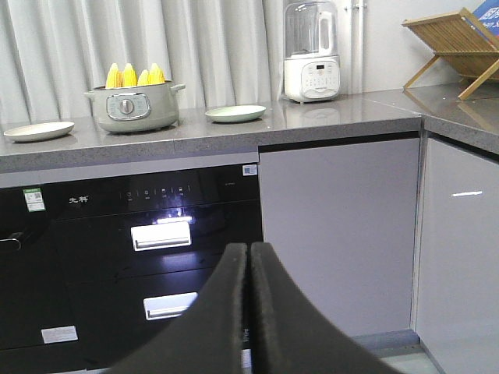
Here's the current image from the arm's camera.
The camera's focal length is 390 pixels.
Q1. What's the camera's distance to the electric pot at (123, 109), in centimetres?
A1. 109.5

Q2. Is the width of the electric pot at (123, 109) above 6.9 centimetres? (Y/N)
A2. Y

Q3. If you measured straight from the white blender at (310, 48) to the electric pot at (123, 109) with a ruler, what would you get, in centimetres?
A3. 79.5

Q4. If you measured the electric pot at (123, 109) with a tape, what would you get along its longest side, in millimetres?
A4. 251

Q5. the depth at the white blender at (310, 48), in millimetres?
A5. 1522

